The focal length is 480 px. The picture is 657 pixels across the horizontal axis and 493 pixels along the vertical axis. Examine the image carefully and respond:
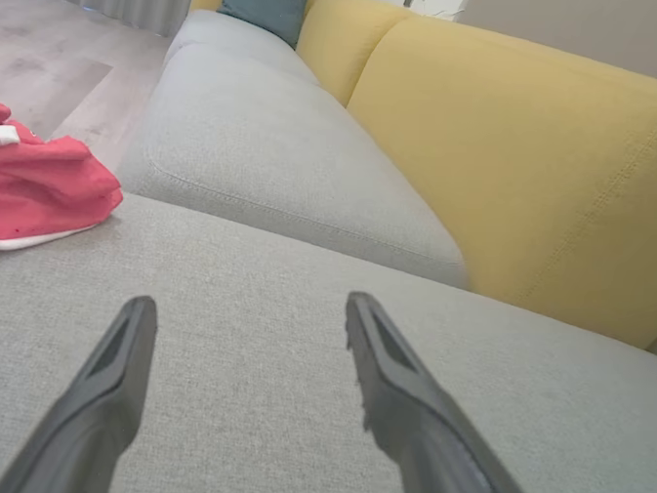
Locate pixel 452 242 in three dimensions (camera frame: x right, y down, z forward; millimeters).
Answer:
(203, -5, 844)

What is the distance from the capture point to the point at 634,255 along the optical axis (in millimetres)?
753

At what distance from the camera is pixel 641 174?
70.4cm

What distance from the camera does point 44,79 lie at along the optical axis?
166.2 cm

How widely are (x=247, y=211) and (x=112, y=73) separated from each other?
1.854m

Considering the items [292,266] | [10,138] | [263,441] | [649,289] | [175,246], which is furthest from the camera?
[649,289]

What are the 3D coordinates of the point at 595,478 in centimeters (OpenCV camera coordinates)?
(18.7, 16.5, 35.8)

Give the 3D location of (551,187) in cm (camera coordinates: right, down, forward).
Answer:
(32.9, -8.7, 77.9)

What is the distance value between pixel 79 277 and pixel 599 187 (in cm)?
68.9

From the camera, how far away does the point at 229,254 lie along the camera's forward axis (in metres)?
0.411

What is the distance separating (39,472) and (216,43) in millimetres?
1717

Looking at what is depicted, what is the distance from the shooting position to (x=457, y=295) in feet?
1.834

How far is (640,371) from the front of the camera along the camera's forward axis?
0.598 m

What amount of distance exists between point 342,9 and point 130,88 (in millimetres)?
974

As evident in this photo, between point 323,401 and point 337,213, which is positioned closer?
point 323,401

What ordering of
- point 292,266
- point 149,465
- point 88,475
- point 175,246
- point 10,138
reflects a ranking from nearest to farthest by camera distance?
point 88,475 < point 149,465 < point 10,138 < point 175,246 < point 292,266

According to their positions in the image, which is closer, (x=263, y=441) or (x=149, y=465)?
(x=149, y=465)

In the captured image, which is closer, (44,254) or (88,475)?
(88,475)

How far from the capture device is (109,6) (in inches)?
126.03

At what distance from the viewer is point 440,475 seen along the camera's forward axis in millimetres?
67

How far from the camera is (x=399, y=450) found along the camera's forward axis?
8.1 cm

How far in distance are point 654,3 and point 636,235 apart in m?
0.687

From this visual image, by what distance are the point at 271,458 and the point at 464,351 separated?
0.758ft
